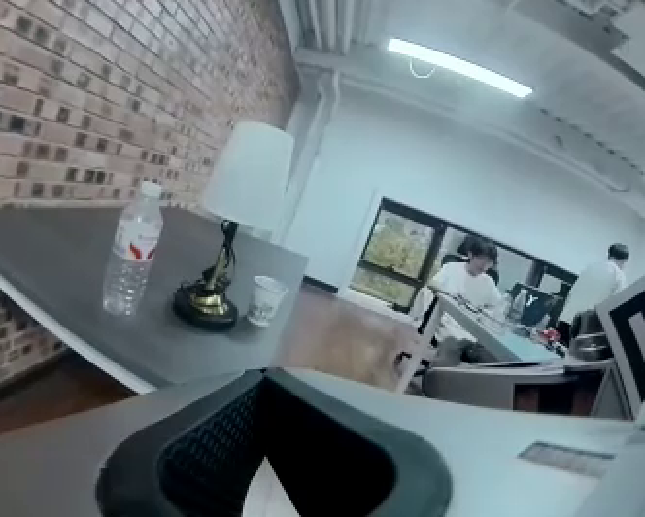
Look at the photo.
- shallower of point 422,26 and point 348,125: Point 422,26.
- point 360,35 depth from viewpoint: 248 cm.
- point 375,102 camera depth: 320 cm.
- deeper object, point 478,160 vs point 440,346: Point 478,160.
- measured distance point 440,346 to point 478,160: 249 cm.
